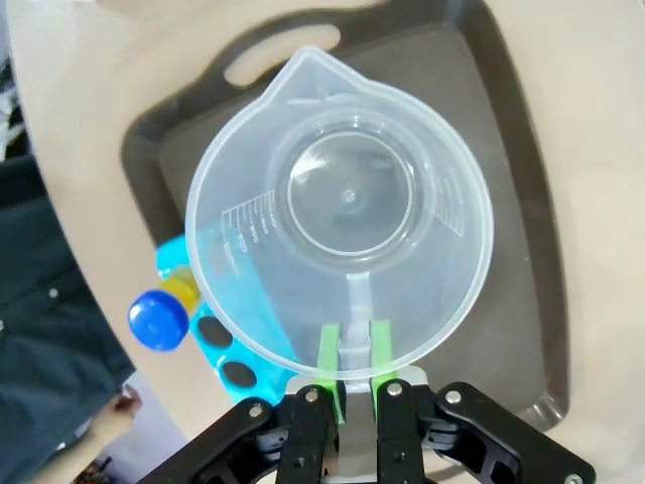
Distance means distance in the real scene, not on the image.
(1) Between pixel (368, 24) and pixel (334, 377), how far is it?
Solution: 0.216 meters
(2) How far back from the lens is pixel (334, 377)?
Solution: 0.116 meters
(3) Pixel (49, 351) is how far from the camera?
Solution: 0.368 meters
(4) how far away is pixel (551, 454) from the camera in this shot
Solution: 0.070 meters
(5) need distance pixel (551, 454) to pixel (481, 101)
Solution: 0.227 meters
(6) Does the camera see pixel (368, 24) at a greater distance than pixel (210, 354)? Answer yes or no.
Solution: no
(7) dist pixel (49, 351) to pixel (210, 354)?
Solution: 0.305 meters
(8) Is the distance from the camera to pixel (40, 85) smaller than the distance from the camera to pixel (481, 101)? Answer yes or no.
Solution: no
